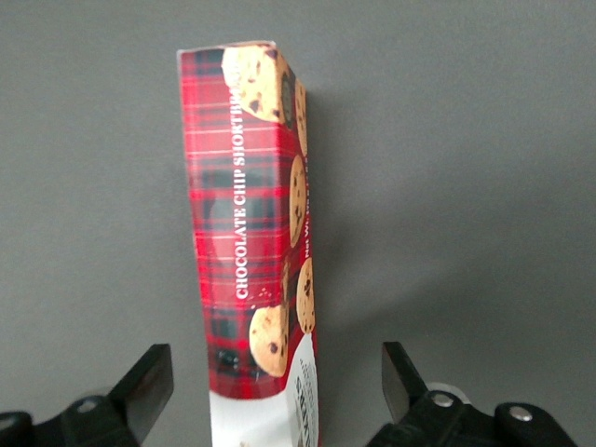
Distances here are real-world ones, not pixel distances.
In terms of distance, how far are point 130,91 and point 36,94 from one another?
65mm

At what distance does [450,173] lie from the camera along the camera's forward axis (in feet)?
0.721

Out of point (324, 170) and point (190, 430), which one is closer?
point (324, 170)

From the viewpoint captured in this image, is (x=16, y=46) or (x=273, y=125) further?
(x=16, y=46)

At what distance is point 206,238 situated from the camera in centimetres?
14.7

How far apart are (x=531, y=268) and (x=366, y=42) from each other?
0.171 m

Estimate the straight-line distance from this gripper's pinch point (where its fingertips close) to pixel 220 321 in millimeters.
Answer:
29

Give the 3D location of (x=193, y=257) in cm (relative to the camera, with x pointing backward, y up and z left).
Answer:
(-24.1, -1.9, 7.2)

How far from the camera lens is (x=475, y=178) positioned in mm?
219

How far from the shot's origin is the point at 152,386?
0.424 feet

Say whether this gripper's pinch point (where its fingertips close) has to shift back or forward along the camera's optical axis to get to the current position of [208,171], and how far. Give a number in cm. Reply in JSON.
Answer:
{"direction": "back", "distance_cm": 2.0}

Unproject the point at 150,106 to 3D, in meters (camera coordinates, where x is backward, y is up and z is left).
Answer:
(-0.232, 0.079, 0.097)

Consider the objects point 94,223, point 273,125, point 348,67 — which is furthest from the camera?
point 94,223

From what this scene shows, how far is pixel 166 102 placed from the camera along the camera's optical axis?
231 millimetres

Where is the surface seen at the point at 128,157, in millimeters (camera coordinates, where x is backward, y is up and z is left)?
(-238, 47, 114)

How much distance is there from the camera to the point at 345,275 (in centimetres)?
23.3

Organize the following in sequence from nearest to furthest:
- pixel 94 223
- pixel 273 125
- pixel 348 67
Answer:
pixel 273 125 → pixel 348 67 → pixel 94 223

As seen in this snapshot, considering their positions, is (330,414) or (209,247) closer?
(209,247)

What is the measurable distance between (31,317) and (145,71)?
0.192m

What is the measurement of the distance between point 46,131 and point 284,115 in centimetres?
18.9

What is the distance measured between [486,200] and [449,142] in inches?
1.67

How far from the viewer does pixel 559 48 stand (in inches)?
8.12

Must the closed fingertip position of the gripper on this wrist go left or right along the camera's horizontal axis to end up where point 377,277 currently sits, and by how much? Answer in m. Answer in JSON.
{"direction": "right", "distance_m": 0.061}

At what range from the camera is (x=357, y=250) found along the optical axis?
0.757 ft

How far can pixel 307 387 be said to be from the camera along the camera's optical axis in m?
0.202

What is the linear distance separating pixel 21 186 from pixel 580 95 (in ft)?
1.179

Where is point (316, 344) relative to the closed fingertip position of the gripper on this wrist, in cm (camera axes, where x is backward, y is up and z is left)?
(-7.3, -2.3, -2.2)
